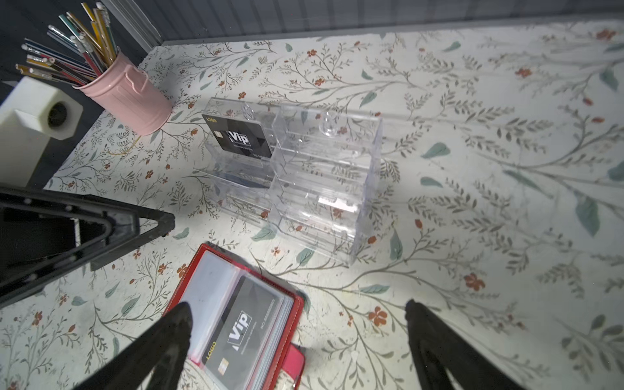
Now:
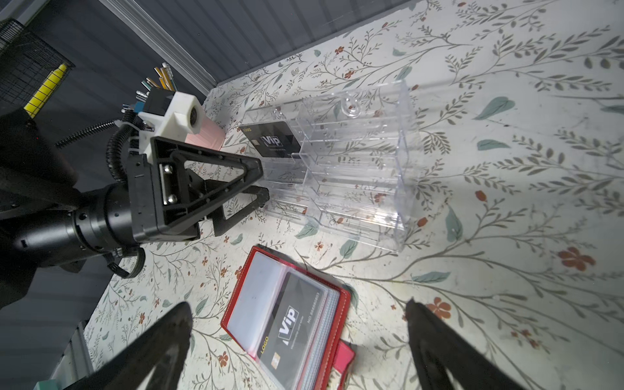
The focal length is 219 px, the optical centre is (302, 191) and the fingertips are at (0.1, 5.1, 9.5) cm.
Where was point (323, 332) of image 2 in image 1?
[275, 337]
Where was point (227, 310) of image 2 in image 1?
[165, 312]
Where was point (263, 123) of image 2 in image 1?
[233, 119]
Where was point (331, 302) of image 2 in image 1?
[286, 308]
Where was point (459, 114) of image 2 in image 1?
[410, 149]
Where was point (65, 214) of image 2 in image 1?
out of view
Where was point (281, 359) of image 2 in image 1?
[229, 365]
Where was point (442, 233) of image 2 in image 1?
[386, 252]
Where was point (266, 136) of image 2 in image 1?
[234, 132]
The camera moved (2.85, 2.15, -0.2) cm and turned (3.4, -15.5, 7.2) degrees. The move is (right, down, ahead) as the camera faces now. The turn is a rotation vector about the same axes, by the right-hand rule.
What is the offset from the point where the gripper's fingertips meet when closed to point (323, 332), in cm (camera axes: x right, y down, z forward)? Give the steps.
Same point in image 1: (275, 337)
Lens distortion: small
With the camera's turn undone = (275, 337) rotated by (-3.4, 15.5, -7.2) degrees = (355, 358)
Disparity in x = 355 - 323 = 32 px
Pixels from centre = 355 - 302 = 53 px
Depth = (focal length · move right - pixels from centre · move ahead) / disparity = (219 · 2.85 - 53 · (-0.2)) / 32 = (624.15 - (-10.6)) / 32 = 634.75 / 32 = 19.8 cm
Right of the camera ≈ 1.9 cm
Down from the camera ≈ 11.9 cm
Offset = (right, down, depth) - fingertips = (1.9, 11.9, 19.8) - (0.1, 5.1, 9.5) = (1.8, 6.8, 10.3) cm
If I closed now, would that point be between the fingertips? no
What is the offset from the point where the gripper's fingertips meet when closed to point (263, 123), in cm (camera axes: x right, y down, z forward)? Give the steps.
Same point in image 1: (233, 119)
Lens distortion: small
With the camera's turn undone = (233, 119) rotated by (-3.4, 15.5, -7.2) degrees = (288, 141)
Disparity in x = 288 - 263 = 25 px
Pixels from centre = 288 - 302 = -14 px
Depth = (focal length · move right - pixels from centre · move ahead) / disparity = (219 · 2.85 - (-14) · (-0.2)) / 25 = (624.15 - 2.8) / 25 = 621.35 / 25 = 24.9 cm
Right of the camera ≈ -4.4 cm
Down from the camera ≈ -7.2 cm
Offset = (right, down, depth) - fingertips = (-4.4, -7.2, 24.9) - (0.1, 5.1, 9.5) = (-4.5, -12.3, 15.4) cm
If I closed now, would that point be between the fingertips? no
